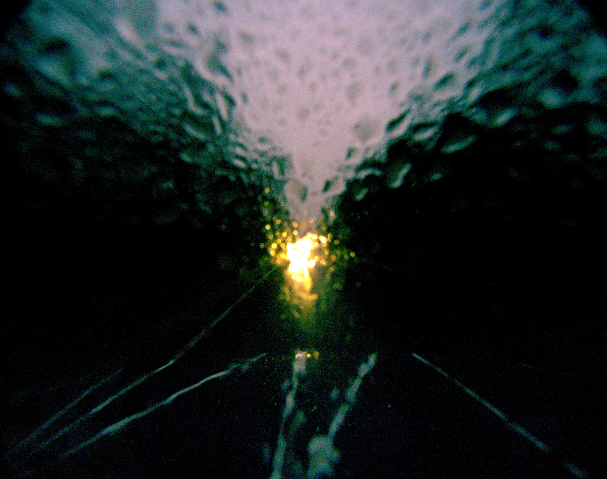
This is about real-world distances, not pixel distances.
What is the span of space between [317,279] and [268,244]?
1869 inches

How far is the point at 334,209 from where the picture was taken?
66.5 metres

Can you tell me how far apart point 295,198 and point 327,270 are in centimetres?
2622

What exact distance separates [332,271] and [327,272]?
18.3 inches

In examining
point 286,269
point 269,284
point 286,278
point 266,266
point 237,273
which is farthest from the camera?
point 266,266

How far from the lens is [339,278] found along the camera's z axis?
967cm

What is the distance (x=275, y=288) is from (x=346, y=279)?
10.6 feet

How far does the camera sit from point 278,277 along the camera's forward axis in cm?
1027

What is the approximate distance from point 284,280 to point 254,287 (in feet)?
5.57

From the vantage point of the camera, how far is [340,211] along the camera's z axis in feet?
231

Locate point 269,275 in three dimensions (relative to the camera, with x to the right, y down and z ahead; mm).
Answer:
(-1780, 1862, 11158)

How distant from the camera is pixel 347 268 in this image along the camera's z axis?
13.0 metres

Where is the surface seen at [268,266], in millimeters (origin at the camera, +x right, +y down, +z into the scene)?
(-2532, 1957, 15755)

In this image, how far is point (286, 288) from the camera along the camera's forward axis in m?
7.71

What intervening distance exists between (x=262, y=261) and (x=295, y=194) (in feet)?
92.0

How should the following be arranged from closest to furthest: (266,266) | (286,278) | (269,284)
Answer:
(269,284) → (286,278) → (266,266)

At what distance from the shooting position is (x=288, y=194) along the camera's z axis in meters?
37.6

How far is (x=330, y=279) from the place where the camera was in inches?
359

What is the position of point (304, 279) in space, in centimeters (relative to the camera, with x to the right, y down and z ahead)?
(2, 173, 933)

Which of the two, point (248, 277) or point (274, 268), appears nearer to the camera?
point (248, 277)

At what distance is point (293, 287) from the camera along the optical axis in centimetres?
810

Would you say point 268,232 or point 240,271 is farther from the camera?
point 268,232

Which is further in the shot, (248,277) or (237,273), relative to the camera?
(248,277)
